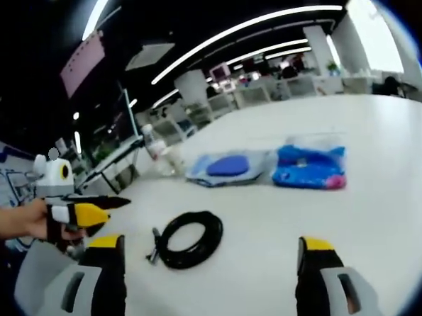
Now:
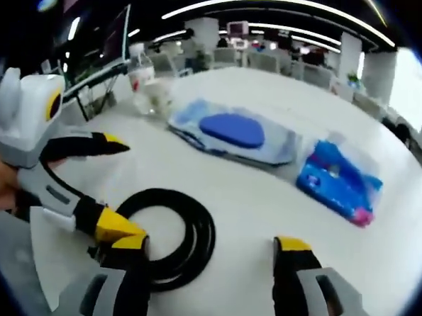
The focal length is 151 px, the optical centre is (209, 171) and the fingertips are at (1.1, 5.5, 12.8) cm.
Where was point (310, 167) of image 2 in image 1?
[280, 168]
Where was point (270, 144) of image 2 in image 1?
[253, 166]
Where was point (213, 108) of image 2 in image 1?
[214, 156]
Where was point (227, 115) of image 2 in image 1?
[223, 158]
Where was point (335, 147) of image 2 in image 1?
[291, 147]
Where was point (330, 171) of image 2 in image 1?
[298, 164]
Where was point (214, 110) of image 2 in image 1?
[214, 158]
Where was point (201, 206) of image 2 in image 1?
[212, 215]
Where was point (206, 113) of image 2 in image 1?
[209, 162]
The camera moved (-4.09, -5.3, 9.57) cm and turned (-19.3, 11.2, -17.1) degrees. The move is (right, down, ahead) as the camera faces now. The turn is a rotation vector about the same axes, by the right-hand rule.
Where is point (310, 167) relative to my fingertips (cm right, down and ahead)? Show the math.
In image 1: (280, 168)
Lens distortion: too large to triangulate
Estimated depth: about 16.0 cm
Right of the camera: about 12.8 cm
Down from the camera: about -0.5 cm
Offset = (right, down, depth) - fingertips = (12.8, -0.5, 16.0) - (1.1, 5.5, 12.8) = (11.7, -6.0, 3.2) cm
If I closed now, would that point be between the fingertips? no
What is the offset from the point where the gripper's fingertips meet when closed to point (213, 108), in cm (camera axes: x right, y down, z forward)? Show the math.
In image 1: (214, 156)
Lens distortion: small
Corrected for the turn = (214, 156) rotated by (19.3, -11.2, 17.1) degrees = (196, 99)
Parallax in x = 196 - 213 = -17 px
Pixels from centre = 196 - 209 = -13 px
Depth = (focal length * move right - pixels from centre * move ahead) / parallax = (151 * (-4.09) - (-13) * 9.57) / (-17) = (-617.59 - (-124.41)) / (-17) = -493.18 / (-17) = 29.0 cm
Right of the camera: about 1.0 cm
Down from the camera: about -13.2 cm
Offset = (right, down, depth) - fingertips = (1.0, -13.2, 29.0) - (1.1, 5.5, 12.8) = (-0.1, -18.7, 16.2) cm
If I closed now, would that point be between the fingertips? no
